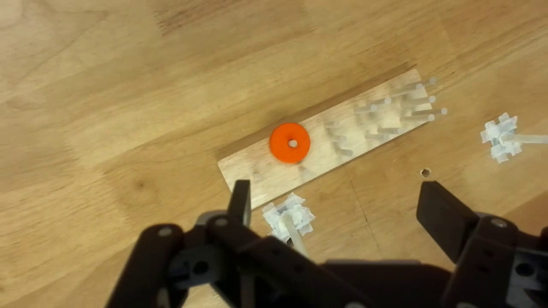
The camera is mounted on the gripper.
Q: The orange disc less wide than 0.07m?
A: yes
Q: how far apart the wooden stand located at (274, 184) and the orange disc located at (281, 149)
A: ~0.033m
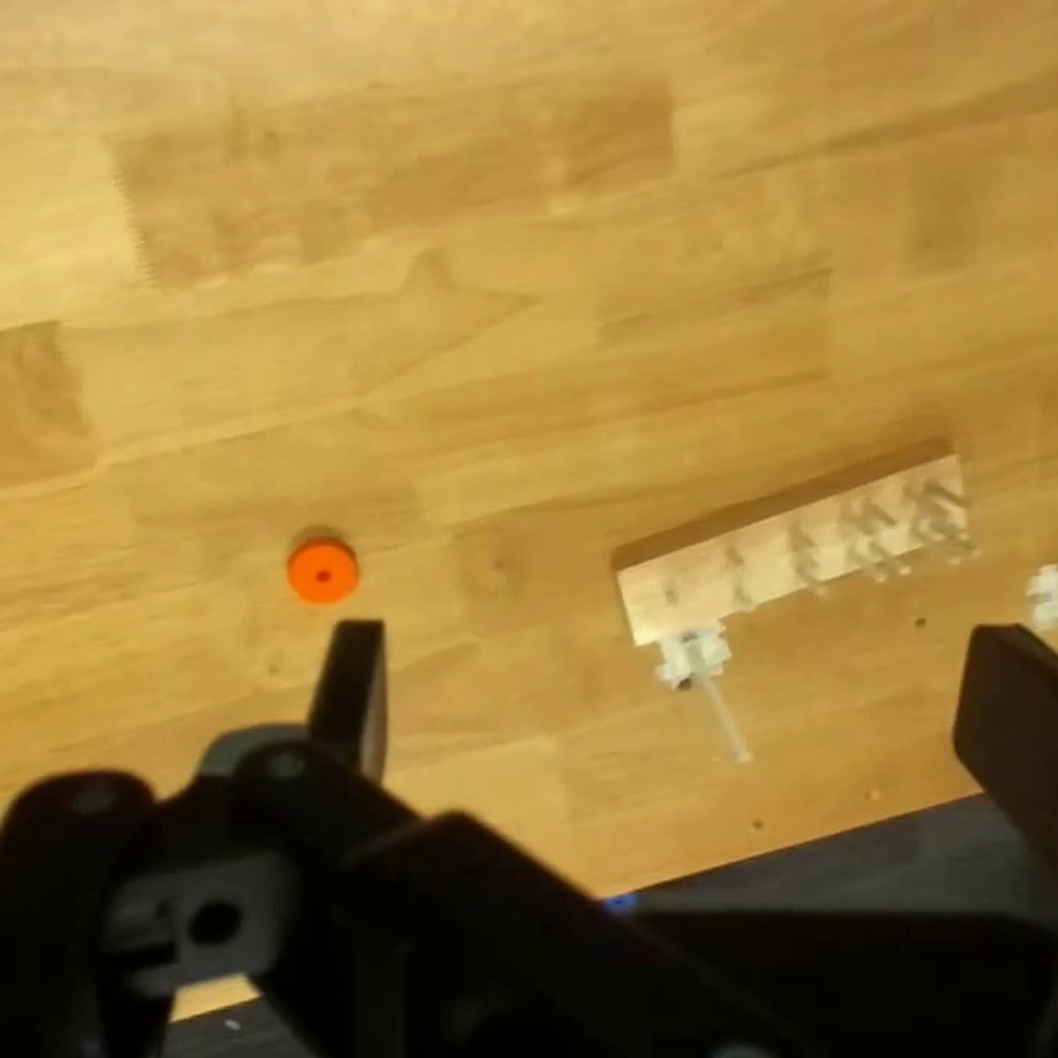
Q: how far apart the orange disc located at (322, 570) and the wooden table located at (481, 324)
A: ~0.157m
